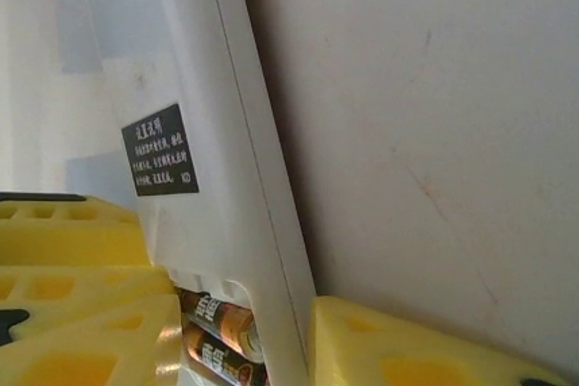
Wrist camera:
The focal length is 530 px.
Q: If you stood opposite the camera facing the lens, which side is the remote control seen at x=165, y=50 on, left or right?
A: right
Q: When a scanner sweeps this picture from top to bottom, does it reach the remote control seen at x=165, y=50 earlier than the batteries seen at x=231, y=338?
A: yes
